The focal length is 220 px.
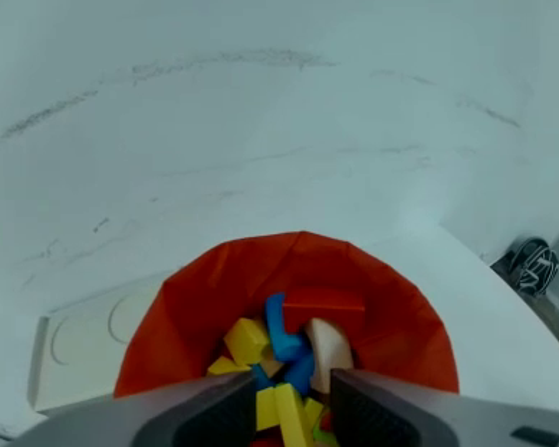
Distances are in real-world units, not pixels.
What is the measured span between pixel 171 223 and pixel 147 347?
18.2 cm

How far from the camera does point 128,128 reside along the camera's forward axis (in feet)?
0.593

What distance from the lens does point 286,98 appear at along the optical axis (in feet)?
0.736

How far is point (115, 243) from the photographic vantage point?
0.230 meters

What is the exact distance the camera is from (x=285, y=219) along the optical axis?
316mm

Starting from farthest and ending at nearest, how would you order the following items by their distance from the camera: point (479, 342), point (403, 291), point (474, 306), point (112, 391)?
point (474, 306) > point (479, 342) > point (112, 391) > point (403, 291)

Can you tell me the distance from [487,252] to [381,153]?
1.413 metres

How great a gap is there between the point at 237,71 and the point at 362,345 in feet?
0.859

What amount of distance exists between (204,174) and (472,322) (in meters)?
0.472

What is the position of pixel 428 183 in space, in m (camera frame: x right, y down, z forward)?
(0.306, -0.095, 0.398)

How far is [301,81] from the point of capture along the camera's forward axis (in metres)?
0.219

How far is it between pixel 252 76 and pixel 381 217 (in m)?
0.329

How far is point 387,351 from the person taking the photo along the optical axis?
4.47 inches

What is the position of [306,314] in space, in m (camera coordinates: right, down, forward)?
(0.020, 0.067, 0.149)

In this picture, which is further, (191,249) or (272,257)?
(191,249)

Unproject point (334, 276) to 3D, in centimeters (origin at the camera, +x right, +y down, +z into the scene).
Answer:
(4.2, 4.0, 15.7)

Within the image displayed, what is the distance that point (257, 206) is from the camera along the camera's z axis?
28.6 cm

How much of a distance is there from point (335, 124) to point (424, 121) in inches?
6.90

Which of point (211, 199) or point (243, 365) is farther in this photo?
point (211, 199)

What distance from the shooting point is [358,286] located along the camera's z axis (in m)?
0.147

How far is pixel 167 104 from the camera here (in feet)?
0.607

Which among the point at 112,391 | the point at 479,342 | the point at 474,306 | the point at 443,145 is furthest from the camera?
the point at 443,145

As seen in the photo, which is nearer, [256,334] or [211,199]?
[256,334]
